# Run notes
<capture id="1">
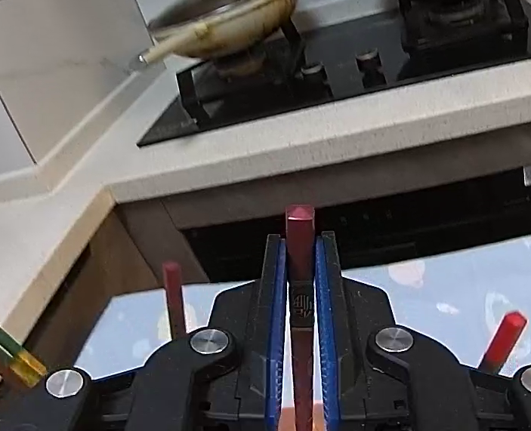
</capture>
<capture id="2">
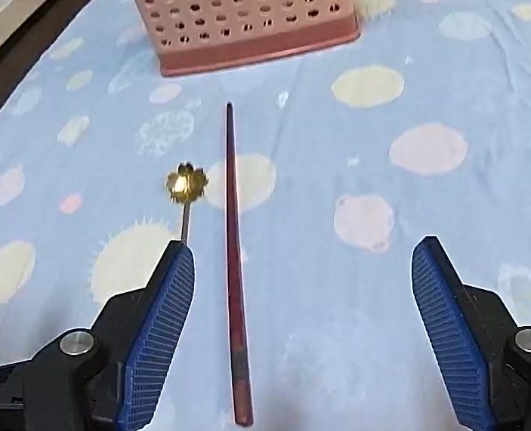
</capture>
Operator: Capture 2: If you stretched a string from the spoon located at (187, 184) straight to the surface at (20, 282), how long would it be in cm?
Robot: about 13.8 cm
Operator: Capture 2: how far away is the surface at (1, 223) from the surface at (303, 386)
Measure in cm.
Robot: about 27.0 cm
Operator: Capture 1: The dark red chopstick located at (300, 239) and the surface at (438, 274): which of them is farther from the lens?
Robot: the surface at (438, 274)
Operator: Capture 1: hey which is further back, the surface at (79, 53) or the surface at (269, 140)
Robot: the surface at (79, 53)
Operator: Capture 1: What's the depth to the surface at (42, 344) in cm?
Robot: about 57.1 cm
